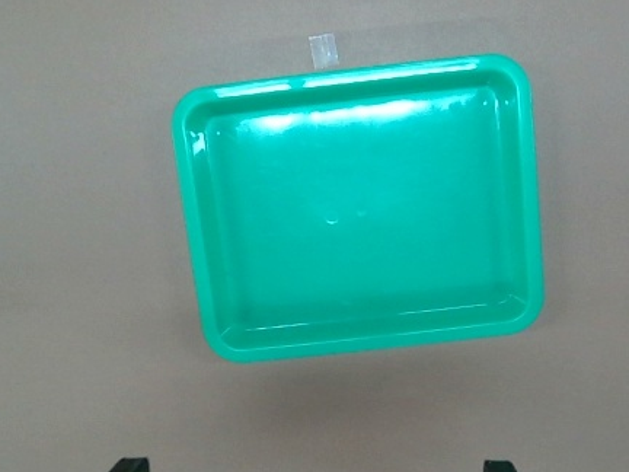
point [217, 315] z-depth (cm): 55.5
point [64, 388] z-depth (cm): 61.6
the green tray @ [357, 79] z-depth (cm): 52.4
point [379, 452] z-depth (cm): 60.2
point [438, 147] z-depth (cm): 55.1
